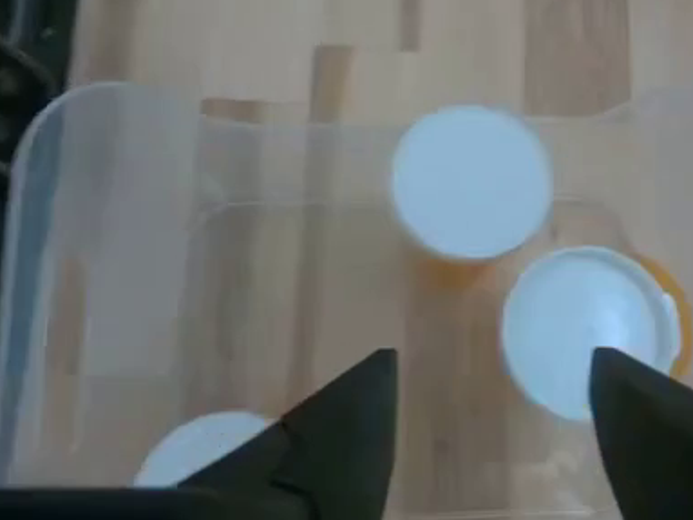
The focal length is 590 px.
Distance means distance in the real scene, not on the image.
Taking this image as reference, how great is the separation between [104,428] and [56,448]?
1.7 cm

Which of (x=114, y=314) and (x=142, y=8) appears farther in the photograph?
(x=142, y=8)

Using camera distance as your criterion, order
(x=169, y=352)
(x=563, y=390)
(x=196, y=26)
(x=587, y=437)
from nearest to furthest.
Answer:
(x=563, y=390), (x=587, y=437), (x=169, y=352), (x=196, y=26)

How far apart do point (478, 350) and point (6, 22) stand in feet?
0.687

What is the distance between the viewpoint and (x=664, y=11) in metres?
0.238

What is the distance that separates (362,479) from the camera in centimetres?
7.7

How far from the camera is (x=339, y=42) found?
0.249m

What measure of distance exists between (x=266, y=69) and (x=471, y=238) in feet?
0.444

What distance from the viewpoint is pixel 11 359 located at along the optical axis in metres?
0.236

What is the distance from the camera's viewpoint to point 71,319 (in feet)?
0.775

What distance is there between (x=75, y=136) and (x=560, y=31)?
0.662ft

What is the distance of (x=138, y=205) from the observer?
9.55 inches

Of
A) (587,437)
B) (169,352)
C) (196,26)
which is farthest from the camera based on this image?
(196,26)

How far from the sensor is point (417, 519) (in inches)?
8.24

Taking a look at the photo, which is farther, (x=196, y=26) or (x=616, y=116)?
(x=196, y=26)

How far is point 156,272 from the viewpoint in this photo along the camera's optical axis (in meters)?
0.237

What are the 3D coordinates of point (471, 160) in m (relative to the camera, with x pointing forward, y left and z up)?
(0.160, -0.035, 0.027)

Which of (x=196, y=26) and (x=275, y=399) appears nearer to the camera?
(x=275, y=399)

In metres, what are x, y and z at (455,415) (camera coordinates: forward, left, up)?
(0.215, -0.041, -0.058)

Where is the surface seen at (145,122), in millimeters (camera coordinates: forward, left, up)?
(250, 78, 55)

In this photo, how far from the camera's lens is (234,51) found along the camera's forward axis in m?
0.253

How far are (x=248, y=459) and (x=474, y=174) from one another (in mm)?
112
